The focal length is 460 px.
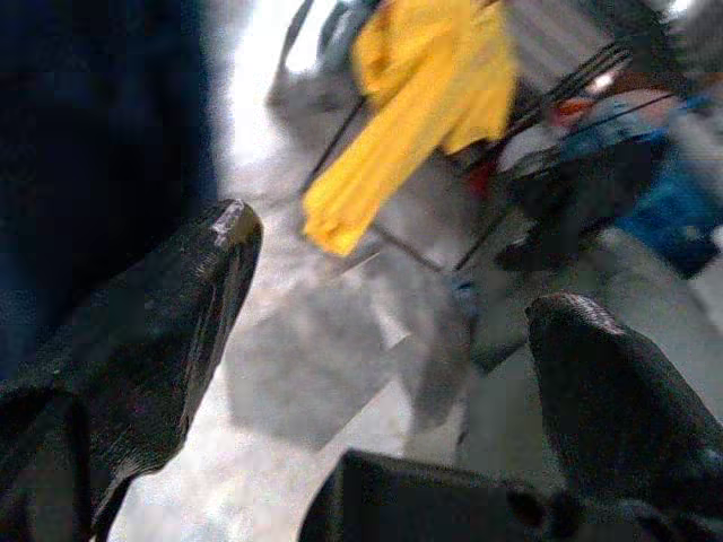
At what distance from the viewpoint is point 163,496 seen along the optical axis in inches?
26.78

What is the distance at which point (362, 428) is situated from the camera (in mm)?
874

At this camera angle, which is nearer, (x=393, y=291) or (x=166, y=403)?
(x=166, y=403)

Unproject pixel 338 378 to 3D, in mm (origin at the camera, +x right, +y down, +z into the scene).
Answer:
(-45, 229, 929)

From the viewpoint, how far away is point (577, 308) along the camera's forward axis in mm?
89

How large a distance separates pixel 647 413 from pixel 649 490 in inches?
0.41

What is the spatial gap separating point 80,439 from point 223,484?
0.77m

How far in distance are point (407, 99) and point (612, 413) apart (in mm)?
724

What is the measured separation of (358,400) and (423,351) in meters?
0.20

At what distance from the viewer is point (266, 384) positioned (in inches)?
33.86

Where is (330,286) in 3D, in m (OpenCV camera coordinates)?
(-0.071, 0.047, 1.071)

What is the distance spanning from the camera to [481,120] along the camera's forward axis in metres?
0.84

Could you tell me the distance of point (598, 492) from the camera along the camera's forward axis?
0.233 ft

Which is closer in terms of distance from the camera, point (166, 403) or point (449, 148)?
point (166, 403)

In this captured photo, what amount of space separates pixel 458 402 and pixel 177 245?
97.8 cm

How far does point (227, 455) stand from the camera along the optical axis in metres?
0.75

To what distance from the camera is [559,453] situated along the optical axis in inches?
3.31

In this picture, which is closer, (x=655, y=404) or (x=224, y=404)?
(x=655, y=404)

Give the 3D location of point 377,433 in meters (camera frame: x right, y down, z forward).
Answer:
(0.033, 0.321, 0.877)

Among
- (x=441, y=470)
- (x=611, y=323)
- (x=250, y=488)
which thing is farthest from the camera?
(x=250, y=488)

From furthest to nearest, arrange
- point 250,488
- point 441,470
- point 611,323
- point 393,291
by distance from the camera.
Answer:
point 393,291, point 250,488, point 611,323, point 441,470

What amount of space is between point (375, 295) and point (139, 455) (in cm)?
104.0

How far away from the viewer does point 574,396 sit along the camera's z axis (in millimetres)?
82
